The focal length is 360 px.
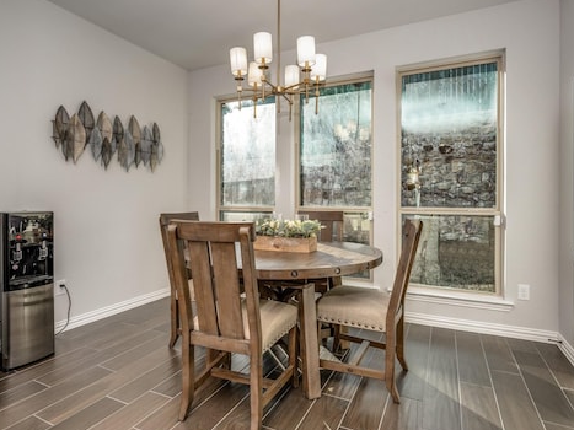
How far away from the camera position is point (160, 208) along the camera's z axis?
4146mm

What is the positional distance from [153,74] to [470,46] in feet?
10.6

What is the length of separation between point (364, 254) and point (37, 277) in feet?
7.55

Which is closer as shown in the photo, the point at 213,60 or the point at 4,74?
the point at 4,74

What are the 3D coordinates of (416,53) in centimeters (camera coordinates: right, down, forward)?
(119, -150, 325)

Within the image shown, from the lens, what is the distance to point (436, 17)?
315 centimetres

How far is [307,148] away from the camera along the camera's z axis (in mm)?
3899

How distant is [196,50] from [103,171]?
1651mm

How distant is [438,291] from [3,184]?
145 inches

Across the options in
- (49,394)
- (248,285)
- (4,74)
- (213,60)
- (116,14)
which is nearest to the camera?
(248,285)

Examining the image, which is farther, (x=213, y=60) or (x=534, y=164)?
(x=213, y=60)

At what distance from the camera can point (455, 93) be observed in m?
3.23

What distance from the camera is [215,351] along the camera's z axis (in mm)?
2367

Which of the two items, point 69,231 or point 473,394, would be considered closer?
point 473,394

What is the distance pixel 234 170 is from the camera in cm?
443

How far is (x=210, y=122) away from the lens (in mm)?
4407

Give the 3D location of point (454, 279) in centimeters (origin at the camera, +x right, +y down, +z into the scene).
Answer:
(152, 58, 331)

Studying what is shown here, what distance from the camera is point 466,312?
317cm

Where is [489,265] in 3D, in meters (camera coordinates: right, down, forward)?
(1.78, 0.44, 3.18)

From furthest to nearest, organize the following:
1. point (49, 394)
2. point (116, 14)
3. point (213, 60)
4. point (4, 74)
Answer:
point (213, 60)
point (116, 14)
point (4, 74)
point (49, 394)

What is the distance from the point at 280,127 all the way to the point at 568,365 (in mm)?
3176

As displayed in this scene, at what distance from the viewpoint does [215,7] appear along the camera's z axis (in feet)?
9.77

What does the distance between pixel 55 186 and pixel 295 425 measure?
267 cm
